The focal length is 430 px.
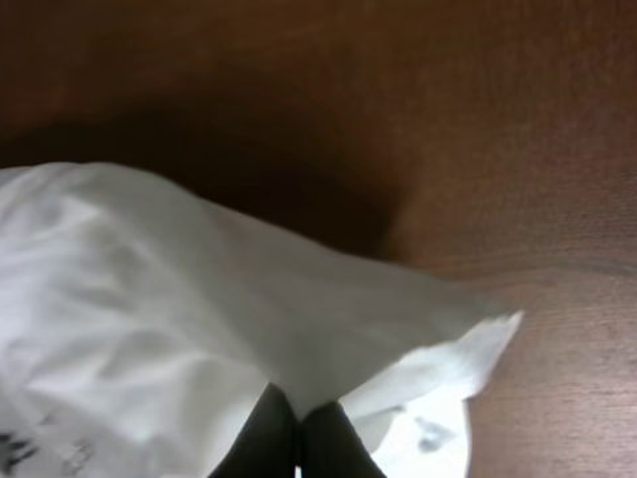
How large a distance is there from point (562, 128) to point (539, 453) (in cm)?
20.5

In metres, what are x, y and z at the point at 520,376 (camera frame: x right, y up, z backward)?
(0.128, -0.087, -0.278)

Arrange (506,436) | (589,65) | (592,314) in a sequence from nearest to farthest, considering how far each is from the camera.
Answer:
(589,65) < (592,314) < (506,436)

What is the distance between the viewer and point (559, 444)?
28.1 cm

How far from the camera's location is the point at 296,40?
0.879 ft

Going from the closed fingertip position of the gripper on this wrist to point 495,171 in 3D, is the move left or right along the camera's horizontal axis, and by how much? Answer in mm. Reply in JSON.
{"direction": "right", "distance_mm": 110}

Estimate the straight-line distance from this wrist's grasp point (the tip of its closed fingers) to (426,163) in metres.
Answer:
0.203

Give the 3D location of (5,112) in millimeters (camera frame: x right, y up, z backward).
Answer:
(-236, 96, -311)

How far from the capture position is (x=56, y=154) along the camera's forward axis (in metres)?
0.310

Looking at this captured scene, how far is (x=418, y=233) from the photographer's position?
0.901 ft

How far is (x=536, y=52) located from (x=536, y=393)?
0.206 metres

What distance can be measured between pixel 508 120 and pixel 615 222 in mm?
85

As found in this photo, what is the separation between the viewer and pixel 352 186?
0.908 feet

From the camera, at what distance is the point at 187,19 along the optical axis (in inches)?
10.91

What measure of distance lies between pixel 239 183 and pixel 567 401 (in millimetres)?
252

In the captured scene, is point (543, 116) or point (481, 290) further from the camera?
point (481, 290)

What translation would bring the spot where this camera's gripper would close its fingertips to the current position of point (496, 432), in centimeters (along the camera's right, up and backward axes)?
(12.1, -9.2, -19.2)

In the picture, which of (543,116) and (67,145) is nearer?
(543,116)

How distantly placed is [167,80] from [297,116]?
0.094 m

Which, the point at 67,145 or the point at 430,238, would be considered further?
the point at 67,145

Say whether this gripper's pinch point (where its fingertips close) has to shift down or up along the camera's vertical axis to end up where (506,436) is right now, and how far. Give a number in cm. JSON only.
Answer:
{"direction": "down", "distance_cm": 9.4}

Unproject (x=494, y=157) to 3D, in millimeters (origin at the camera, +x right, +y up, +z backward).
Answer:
(104, 48, -260)

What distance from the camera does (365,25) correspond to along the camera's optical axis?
0.852 ft

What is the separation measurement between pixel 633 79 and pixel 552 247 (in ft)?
0.330

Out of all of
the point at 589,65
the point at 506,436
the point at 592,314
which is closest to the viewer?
the point at 589,65

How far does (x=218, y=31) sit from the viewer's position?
27.5 cm

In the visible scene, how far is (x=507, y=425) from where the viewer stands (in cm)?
28.5
